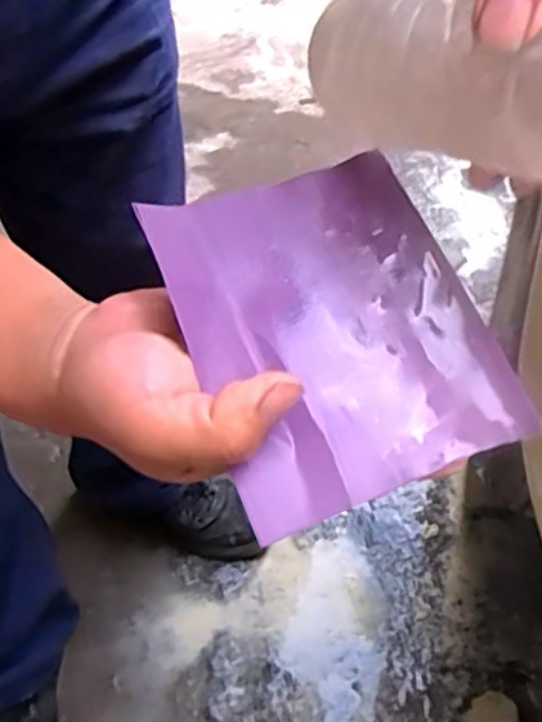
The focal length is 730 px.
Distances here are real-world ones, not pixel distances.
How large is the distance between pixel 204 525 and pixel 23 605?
245mm

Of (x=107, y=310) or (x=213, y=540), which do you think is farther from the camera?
(x=213, y=540)

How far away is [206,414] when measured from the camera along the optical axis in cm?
24.5

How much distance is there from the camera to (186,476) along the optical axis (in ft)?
0.862

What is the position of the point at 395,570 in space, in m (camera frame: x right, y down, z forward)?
(0.157, 0.261, 0.909)

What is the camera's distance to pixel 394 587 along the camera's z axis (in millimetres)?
894

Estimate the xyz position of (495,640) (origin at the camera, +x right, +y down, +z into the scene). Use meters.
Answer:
(0.263, 0.326, 0.845)

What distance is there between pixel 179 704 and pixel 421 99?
2.395 feet

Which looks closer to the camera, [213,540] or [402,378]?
[402,378]

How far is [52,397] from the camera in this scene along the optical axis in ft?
0.919

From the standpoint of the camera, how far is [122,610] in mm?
876

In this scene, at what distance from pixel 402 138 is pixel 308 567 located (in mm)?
715

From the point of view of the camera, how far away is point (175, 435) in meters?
0.245

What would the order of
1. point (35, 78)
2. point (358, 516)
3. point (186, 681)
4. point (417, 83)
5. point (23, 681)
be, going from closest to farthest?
point (417, 83), point (35, 78), point (23, 681), point (186, 681), point (358, 516)

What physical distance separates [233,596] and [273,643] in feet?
0.254

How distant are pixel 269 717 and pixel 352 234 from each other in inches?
25.48

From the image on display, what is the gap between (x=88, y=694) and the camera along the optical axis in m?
0.806

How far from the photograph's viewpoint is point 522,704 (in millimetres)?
799

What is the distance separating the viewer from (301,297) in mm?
290

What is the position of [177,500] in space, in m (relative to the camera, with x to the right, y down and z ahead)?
(-0.111, 0.167, 0.890)

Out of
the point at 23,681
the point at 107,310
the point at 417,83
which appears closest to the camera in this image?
the point at 417,83

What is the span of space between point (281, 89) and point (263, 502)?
5.809 feet

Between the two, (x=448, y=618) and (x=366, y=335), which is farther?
(x=448, y=618)
